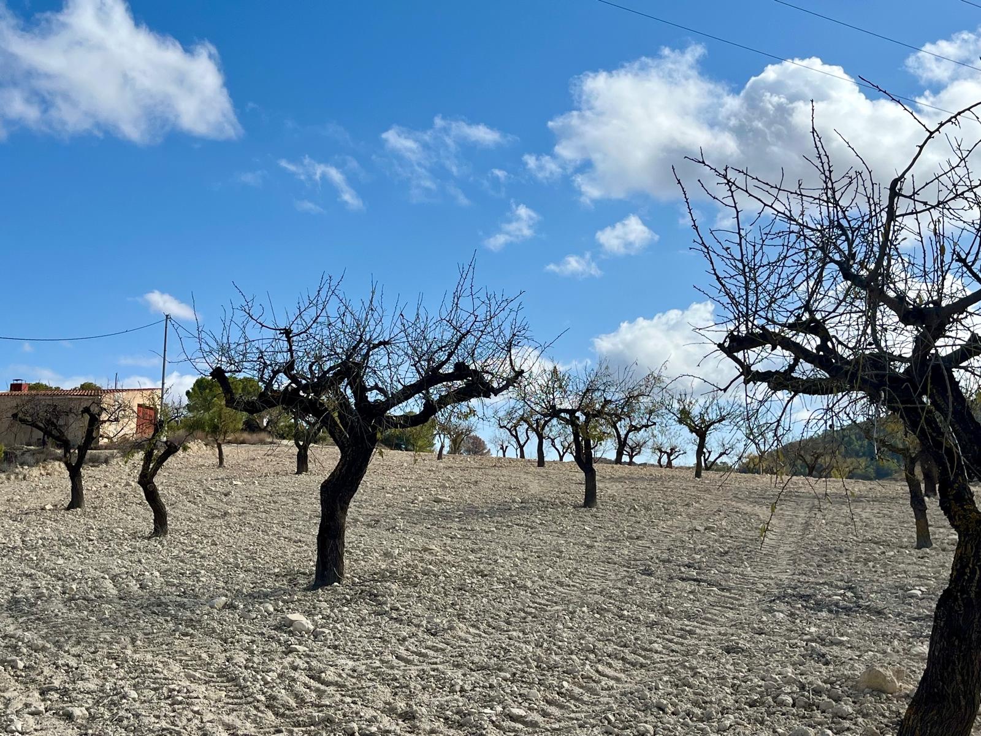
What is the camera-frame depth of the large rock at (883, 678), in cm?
612.5
